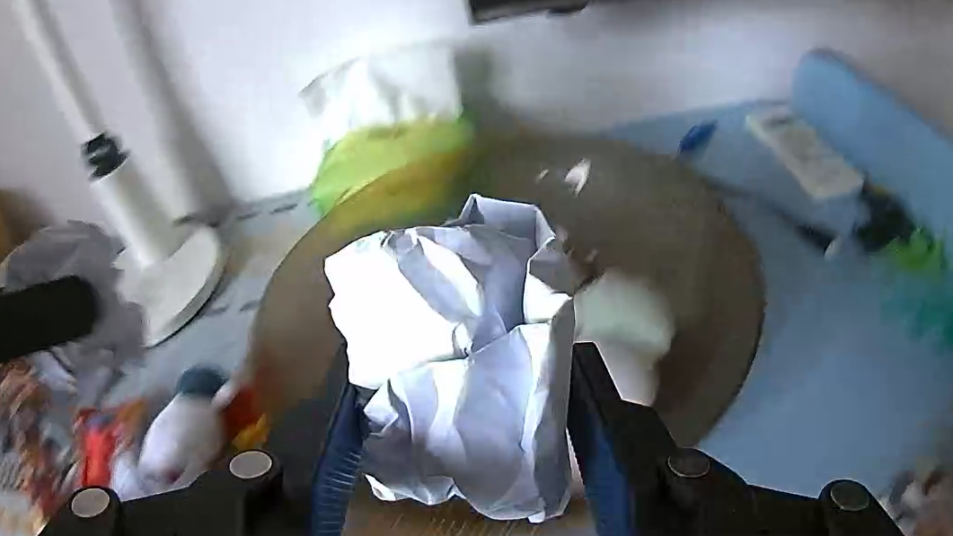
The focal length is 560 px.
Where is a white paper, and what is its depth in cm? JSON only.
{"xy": [457, 319], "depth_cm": 9.4}
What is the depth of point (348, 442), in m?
0.10
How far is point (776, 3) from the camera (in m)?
0.43
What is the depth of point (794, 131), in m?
0.42
